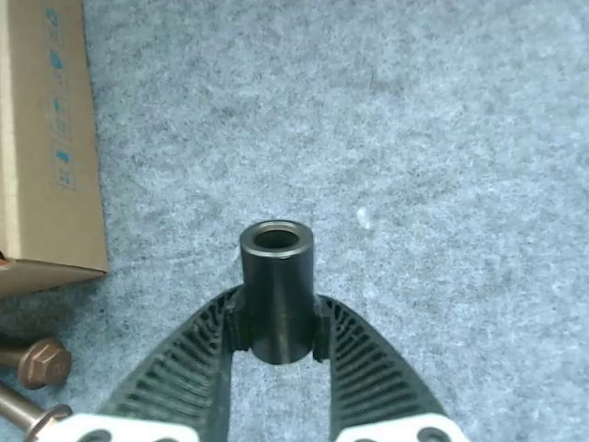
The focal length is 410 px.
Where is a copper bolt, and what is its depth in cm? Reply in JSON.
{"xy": [41, 364], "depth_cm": 16.3}
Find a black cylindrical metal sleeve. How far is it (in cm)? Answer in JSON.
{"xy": [281, 298], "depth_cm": 10.5}
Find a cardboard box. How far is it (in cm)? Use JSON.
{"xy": [51, 225], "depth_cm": 15.4}
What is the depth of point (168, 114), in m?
0.195
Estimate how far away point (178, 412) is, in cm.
8.0
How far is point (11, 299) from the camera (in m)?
0.187
